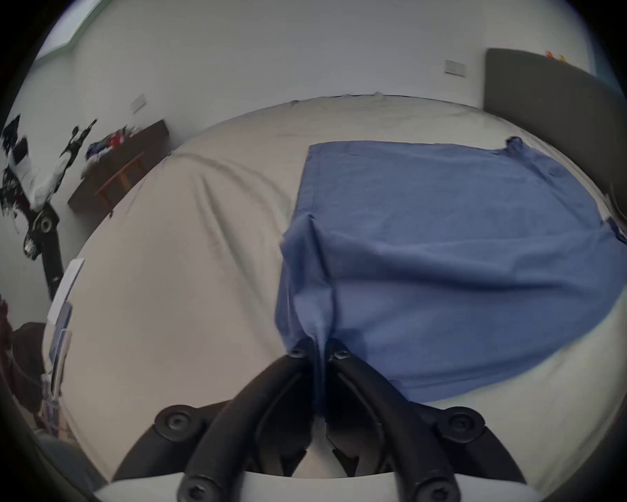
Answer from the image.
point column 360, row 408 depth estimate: 0.06 m.
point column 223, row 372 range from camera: 0.11 m.
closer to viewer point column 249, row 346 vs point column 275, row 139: Point column 249, row 346.
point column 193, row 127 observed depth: 1.05 m.
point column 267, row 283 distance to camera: 0.15 m.
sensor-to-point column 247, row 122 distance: 0.75 m.
